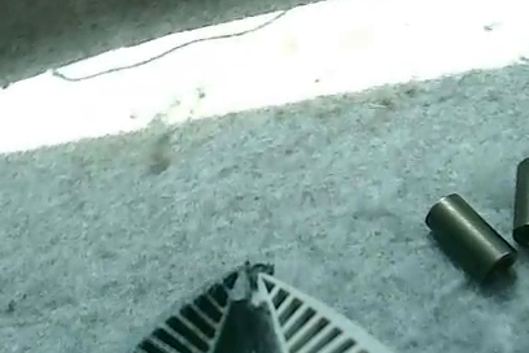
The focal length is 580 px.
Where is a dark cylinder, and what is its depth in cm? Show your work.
Position in the image: (464, 236)
Endpoints: (433, 205), (500, 270)
Apparent size = sqrt((500 - 433)^2 + (270 - 205)^2) = 93 px
Real size ≈ 3.5 cm
Distance from the camera = focal length * real size / apparent size = 580 * 3.5 / 93 = 21.8 cm
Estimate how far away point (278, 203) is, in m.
0.268
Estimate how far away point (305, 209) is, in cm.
26.3
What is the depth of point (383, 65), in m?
0.310
